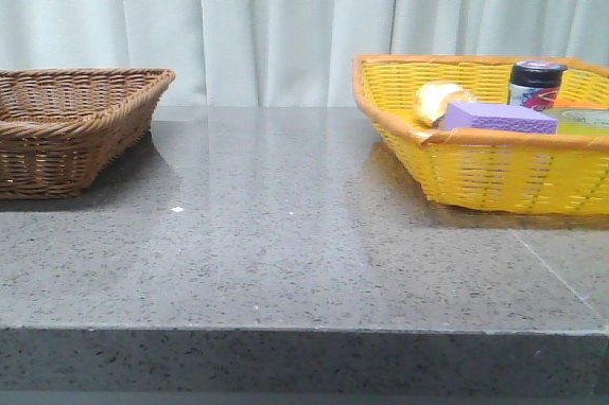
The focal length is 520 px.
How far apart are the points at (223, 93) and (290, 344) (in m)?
0.65
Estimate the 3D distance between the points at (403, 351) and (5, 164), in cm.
31.0
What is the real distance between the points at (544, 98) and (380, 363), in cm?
40.7
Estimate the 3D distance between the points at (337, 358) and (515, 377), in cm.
8.8
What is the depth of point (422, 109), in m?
0.59
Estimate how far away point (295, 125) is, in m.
0.85
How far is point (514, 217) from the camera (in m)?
0.38
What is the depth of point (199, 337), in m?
0.25
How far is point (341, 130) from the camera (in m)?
0.85
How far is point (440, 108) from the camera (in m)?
0.58
